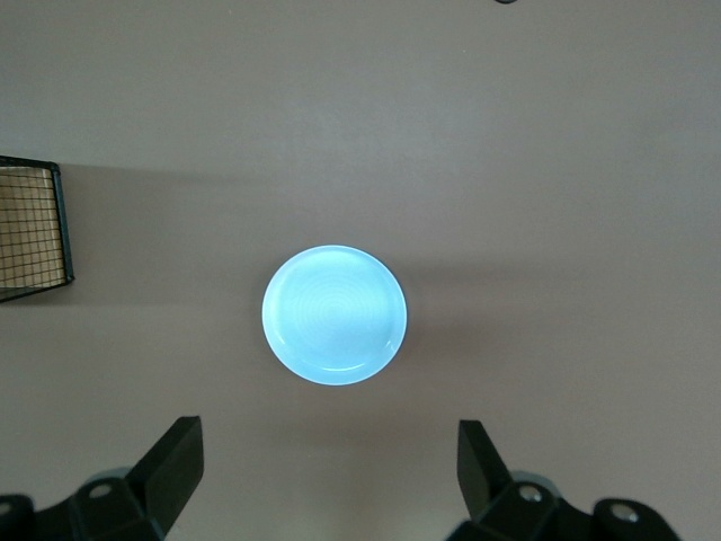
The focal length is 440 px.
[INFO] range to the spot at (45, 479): 628mm
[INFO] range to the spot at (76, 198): 559mm
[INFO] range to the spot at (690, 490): 596mm
